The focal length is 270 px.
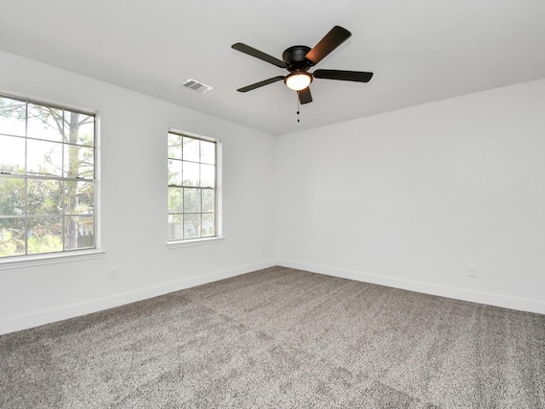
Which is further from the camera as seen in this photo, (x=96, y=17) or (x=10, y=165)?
(x=10, y=165)

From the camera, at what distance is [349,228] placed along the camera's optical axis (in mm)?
4646

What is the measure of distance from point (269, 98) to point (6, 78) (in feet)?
8.90

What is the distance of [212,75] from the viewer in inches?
119

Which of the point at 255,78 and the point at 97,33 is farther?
the point at 255,78

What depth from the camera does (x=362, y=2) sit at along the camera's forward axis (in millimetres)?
1943

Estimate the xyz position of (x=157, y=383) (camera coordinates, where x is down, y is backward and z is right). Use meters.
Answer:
(1.24, -1.88, -0.79)

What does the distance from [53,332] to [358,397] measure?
2.78m

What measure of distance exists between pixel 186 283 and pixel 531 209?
177 inches

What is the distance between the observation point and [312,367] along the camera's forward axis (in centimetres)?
207

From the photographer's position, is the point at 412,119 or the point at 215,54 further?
the point at 412,119

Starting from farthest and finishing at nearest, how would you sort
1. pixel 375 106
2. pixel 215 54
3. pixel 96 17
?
pixel 375 106
pixel 215 54
pixel 96 17

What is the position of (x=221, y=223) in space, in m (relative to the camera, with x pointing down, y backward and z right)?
(0.32, -4.59, -0.86)

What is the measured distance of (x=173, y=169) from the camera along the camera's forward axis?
4.04 meters

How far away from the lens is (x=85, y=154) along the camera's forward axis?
10.5 feet

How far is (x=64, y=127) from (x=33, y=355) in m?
2.27

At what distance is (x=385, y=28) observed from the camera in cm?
222

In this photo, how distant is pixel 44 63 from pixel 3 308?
2.46 meters

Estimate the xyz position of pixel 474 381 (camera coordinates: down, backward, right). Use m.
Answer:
(1.24, -1.91, 1.42)

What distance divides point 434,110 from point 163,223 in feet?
13.5

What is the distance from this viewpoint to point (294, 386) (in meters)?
1.85

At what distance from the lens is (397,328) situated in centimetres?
274

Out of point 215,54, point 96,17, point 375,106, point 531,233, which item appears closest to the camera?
point 96,17
